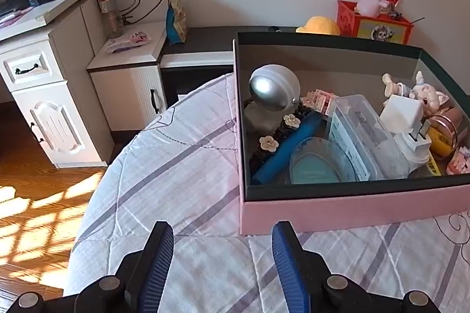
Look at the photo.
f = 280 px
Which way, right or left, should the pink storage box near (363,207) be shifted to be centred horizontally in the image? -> left
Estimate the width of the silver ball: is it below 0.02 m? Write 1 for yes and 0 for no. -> 0
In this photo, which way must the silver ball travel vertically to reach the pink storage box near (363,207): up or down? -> down
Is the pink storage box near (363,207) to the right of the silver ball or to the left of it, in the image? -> right
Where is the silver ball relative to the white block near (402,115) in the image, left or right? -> left
